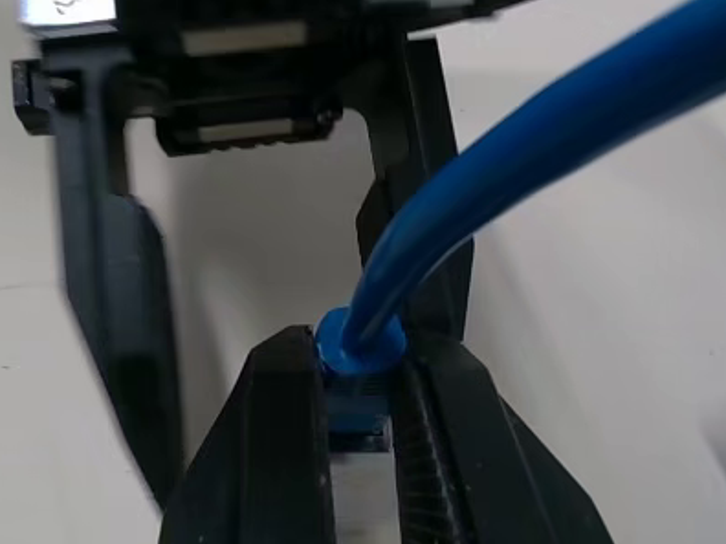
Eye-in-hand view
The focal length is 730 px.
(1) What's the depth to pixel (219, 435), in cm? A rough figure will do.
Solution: 7 centimeters
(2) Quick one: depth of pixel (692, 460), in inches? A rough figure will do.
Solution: 6 inches
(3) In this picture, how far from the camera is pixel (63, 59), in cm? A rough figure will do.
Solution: 12 centimeters
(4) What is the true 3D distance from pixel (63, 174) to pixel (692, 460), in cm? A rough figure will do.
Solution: 14 centimeters
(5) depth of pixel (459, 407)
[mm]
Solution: 75 millimeters
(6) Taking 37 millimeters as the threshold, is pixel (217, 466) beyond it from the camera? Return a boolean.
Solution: True
